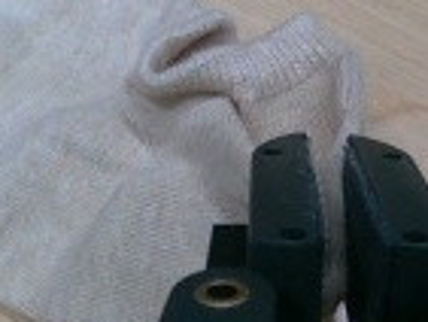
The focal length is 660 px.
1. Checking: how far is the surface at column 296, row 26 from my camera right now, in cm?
Roughly 12 centimetres.
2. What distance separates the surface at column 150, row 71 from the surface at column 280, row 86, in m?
0.03 metres or so.
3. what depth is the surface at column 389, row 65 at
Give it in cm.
That's 16 centimetres.
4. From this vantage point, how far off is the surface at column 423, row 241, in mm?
It's 73 millimetres away.
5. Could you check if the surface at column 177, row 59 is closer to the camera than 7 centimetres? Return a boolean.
false
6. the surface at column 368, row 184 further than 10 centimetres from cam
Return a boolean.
false
